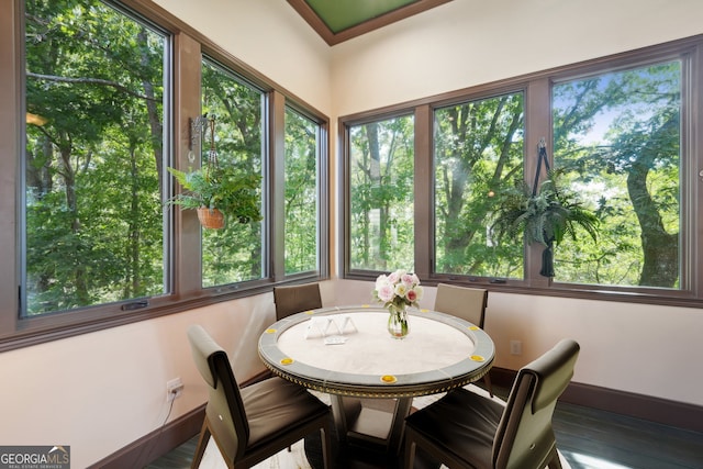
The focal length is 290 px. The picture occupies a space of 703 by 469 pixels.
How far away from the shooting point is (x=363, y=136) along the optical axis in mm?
3684

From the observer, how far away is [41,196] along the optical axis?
1510 millimetres

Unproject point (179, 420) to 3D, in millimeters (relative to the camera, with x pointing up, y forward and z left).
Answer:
(-1240, 1965, 1148)

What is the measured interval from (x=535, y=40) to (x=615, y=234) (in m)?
1.85

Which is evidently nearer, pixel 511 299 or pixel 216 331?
pixel 216 331

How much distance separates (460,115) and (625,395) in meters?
2.80

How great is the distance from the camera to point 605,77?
249cm

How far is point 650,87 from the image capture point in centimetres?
236

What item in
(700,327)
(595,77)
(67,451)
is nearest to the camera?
(67,451)

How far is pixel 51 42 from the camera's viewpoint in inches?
60.7

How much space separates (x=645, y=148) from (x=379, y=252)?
2518 mm

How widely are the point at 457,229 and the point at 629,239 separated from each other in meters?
1.36

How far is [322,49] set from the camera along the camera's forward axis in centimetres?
363

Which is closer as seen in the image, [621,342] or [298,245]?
[621,342]

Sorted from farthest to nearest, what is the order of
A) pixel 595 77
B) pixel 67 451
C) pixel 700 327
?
pixel 595 77 > pixel 700 327 > pixel 67 451

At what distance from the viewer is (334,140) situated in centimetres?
376

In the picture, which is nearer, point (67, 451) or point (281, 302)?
point (67, 451)

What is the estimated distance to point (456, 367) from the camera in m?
1.40

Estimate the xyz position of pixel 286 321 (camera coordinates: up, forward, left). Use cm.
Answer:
(-62, 209, 46)

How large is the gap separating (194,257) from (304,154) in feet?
6.00

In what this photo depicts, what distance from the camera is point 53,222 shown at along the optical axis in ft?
5.08

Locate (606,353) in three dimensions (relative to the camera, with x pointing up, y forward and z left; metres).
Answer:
(-0.95, 2.37, -2.05)

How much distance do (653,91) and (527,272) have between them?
1728 millimetres
